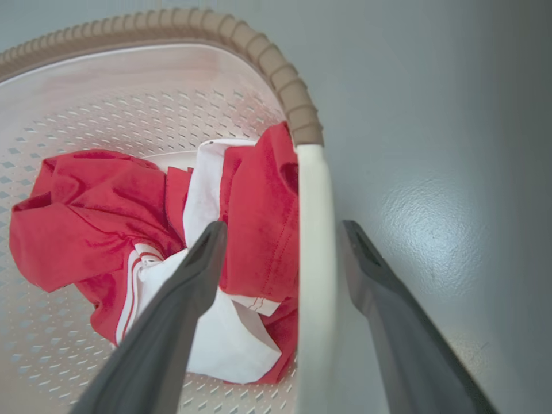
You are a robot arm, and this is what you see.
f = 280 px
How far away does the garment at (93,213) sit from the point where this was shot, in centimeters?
~18.7 cm
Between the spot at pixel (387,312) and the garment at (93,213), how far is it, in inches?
~7.6 in
